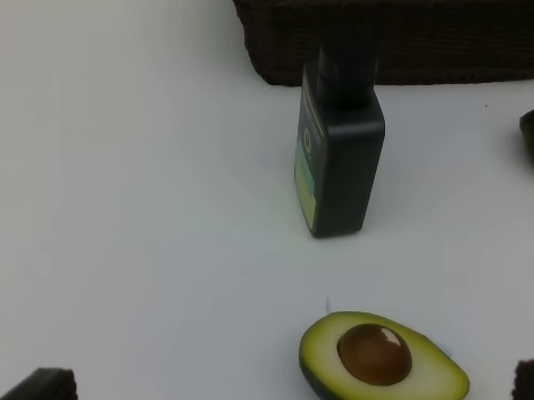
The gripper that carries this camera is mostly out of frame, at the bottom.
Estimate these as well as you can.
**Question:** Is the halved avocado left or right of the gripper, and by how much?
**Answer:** 5.3cm right

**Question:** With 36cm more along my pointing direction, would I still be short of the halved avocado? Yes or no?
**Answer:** no

